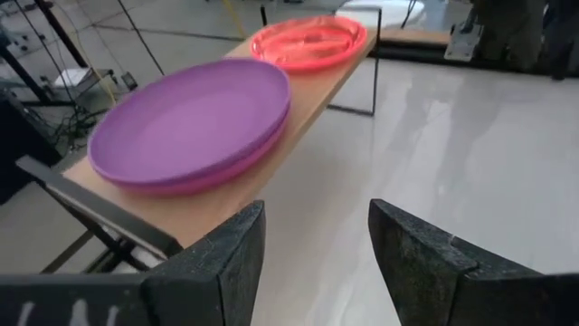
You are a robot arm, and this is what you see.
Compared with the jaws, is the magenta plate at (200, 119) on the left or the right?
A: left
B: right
A

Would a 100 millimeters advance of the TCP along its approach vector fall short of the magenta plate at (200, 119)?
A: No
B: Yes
B

